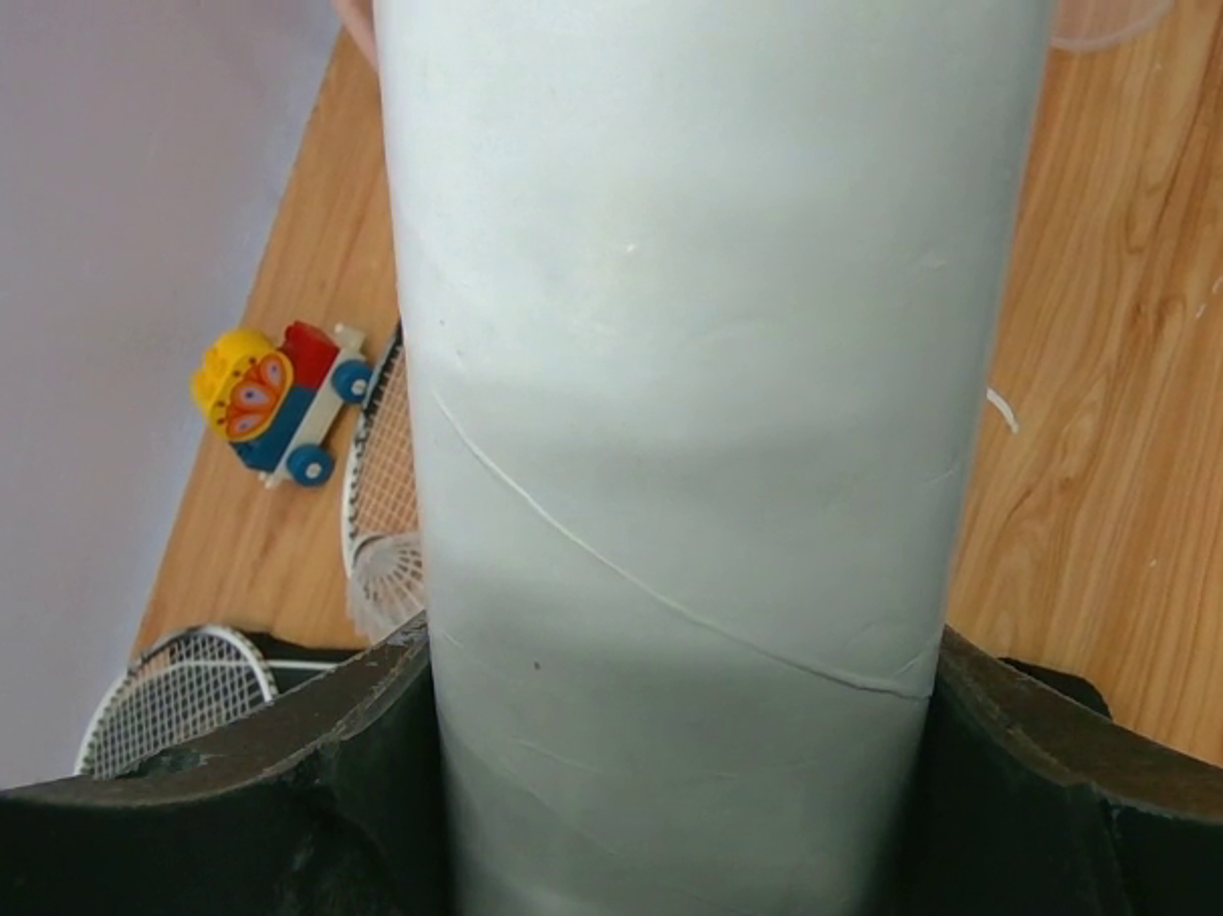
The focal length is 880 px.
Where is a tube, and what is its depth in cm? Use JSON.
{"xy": [707, 176], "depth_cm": 6.1}
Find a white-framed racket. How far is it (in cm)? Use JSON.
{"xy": [380, 503], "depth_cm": 53.8}
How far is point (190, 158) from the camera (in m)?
0.652
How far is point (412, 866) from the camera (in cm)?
10.0
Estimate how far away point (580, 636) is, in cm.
7.8
